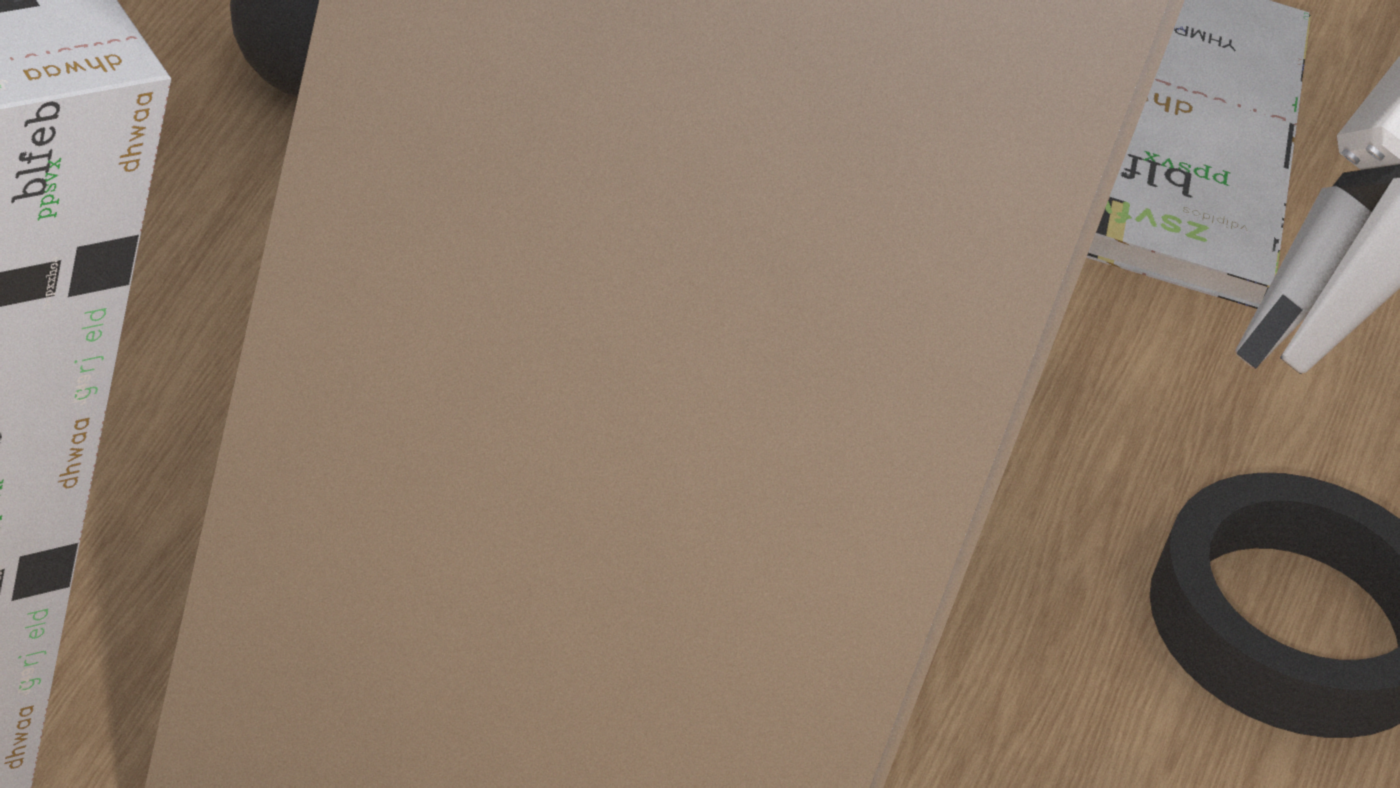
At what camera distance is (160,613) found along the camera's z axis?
56.71 inches

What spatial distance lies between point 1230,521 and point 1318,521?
3.5 centimetres

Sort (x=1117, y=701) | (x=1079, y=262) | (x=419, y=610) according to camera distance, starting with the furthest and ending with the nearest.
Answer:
(x=1117, y=701) > (x=419, y=610) > (x=1079, y=262)

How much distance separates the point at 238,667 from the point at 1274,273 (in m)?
0.540

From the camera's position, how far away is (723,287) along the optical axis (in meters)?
1.155

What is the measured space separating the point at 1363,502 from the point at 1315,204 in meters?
0.429

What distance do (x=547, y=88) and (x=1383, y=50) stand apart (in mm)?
768

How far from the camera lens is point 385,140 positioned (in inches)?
45.59

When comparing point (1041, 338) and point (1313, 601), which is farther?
point (1313, 601)

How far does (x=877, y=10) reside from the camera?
3.576 ft

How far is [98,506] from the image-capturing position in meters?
1.469

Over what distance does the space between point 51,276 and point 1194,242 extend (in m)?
0.599

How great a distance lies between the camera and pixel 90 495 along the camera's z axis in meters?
1.472

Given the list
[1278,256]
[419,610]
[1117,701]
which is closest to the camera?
[419,610]

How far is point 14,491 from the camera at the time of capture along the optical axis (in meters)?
1.262

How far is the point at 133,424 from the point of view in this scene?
4.926 ft

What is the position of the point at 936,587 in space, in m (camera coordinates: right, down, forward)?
(0.063, 0.051, 1.196)

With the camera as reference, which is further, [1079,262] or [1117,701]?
[1117,701]

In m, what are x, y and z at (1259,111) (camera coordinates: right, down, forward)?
(0.218, -0.110, 1.758)

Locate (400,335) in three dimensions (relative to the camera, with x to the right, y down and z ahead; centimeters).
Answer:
(-8.0, -1.6, 119.6)

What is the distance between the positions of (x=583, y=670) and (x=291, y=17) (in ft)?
1.394

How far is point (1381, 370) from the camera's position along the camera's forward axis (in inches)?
66.02
